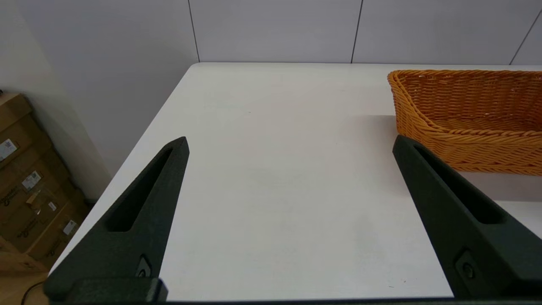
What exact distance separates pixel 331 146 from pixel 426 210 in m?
0.344

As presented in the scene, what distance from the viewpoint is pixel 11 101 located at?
782 mm

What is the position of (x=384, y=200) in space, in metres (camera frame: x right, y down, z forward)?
(0.143, 0.058, 0.357)

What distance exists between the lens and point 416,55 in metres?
0.675

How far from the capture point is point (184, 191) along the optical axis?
360 mm

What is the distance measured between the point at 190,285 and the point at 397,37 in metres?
0.671

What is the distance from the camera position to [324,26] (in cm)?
62.5

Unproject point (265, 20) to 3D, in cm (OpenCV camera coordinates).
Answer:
(-2.2, -30.7, 61.5)

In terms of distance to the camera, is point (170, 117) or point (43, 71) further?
point (43, 71)

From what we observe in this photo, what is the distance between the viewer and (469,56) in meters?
0.677

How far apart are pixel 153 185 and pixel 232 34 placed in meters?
0.622

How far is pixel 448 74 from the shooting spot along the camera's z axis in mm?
453

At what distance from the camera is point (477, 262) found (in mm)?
72

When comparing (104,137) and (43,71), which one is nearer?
(43,71)

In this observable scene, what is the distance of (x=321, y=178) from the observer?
1.260ft

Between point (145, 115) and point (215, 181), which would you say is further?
point (145, 115)

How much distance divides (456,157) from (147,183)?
1.330 ft

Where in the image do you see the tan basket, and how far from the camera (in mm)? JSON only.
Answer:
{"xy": [465, 118], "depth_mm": 499}
